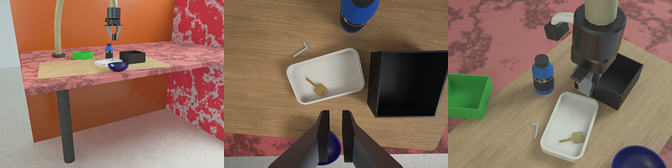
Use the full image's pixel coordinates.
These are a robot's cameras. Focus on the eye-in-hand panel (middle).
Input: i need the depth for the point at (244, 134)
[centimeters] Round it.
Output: 27
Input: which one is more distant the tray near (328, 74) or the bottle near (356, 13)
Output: tray
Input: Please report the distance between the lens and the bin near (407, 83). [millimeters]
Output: 223
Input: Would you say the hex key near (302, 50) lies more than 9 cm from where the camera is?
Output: Yes
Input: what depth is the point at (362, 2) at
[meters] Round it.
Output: 0.10
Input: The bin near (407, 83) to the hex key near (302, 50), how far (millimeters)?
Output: 235
